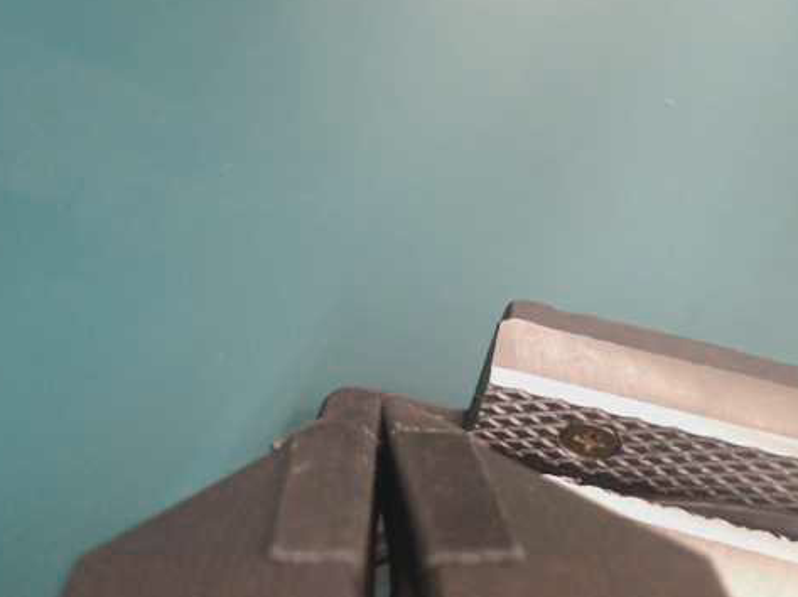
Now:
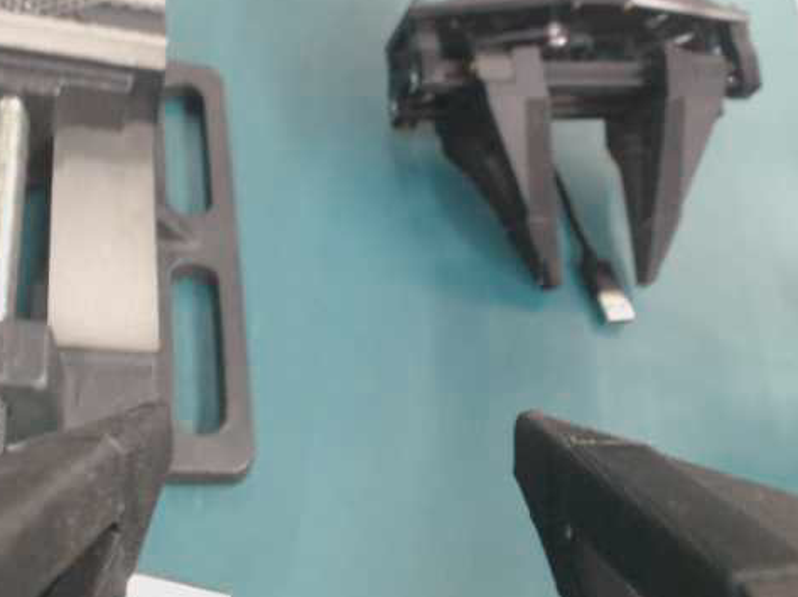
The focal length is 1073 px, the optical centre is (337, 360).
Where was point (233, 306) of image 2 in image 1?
out of view
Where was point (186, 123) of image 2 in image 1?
out of view
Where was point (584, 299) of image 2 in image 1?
out of view
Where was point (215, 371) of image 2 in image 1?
out of view
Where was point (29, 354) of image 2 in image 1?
out of view
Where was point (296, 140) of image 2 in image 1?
out of view
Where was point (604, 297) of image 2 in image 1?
out of view
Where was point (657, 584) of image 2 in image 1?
on the gripper
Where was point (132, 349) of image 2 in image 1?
out of view
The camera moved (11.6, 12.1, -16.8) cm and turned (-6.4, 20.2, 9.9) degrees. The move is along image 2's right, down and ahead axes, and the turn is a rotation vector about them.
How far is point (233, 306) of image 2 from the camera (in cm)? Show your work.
Match in image 1: out of view, so can't triangulate
Estimated depth ~ 38.0 cm
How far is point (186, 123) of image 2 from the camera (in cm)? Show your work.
Match in image 1: out of view, so can't triangulate
Estimated depth ~ 43.6 cm
